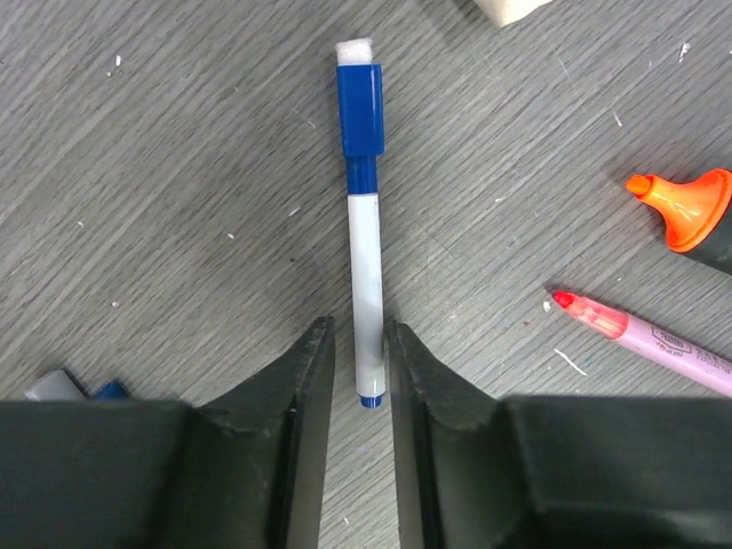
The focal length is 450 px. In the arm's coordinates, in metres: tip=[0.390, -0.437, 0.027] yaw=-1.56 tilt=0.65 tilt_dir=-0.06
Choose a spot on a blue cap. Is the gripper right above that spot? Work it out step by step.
Blue cap: pixel (370, 403)
Spot straight below the gripper: (359, 326)
Offset right in the image ≈ 0.003 m
Offset up in the image ≈ -0.026 m
Image right, in the arm's axes = (cos(yaw), sin(yaw)) = (cos(-1.56), sin(-1.56)) = (0.011, -1.000)
Image up, in the arm's axes = (-sin(yaw), cos(yaw)) = (1.000, 0.011)
Move = offset right * image right + offset up * image up = 0.003 * (0.011, -1.000) + (-0.026) * (1.000, 0.011) = (-0.026, -0.003) m
Goal = tip + move = (0.390, -0.437) + (-0.026, -0.003) = (0.364, -0.440) m
Length of the move = sqrt((-0.026)^2 + (-0.003)^2) = 0.026 m
Lined up (within 0.02 m)? 0.026 >= 0.02, so no
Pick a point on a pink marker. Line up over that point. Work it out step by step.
Pink marker: pixel (638, 336)
Spot straight below the gripper: (359, 326)
Offset right in the image ≈ 0.092 m
Offset up in the image ≈ -0.001 m
Image right, in the arm's axes = (cos(yaw), sin(yaw)) = (cos(-1.56), sin(-1.56)) = (0.011, -1.000)
Image up, in the arm's axes = (-sin(yaw), cos(yaw)) = (1.000, 0.011)
Move = offset right * image right + offset up * image up = 0.092 * (0.011, -1.000) + (-0.001) * (1.000, 0.011) = (0.000, -0.092) m
Goal = tip + move = (0.390, -0.437) + (0.000, -0.092) = (0.390, -0.529) m
Length of the move = sqrt(0.000^2 + (-0.092)^2) = 0.092 m
Lined up before moving (within 0.02 m)? 0.092 >= 0.02, so no
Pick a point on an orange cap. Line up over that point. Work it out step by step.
Orange cap: pixel (692, 208)
Spot straight below the gripper: (359, 326)
Offset right in the image ≈ 0.097 m
Offset up in the image ≈ 0.042 m
Image right, in the arm's axes = (cos(yaw), sin(yaw)) = (cos(-1.56), sin(-1.56)) = (0.011, -1.000)
Image up, in the arm's axes = (-sin(yaw), cos(yaw)) = (1.000, 0.011)
Move = offset right * image right + offset up * image up = 0.097 * (0.011, -1.000) + 0.042 * (1.000, 0.011) = (0.043, -0.097) m
Goal = tip + move = (0.390, -0.437) + (0.043, -0.097) = (0.433, -0.534) m
Length of the move = sqrt(0.043^2 + (-0.097)^2) = 0.106 m
Lined up before moving (within 0.02 m)? 0.106 >= 0.02, so no
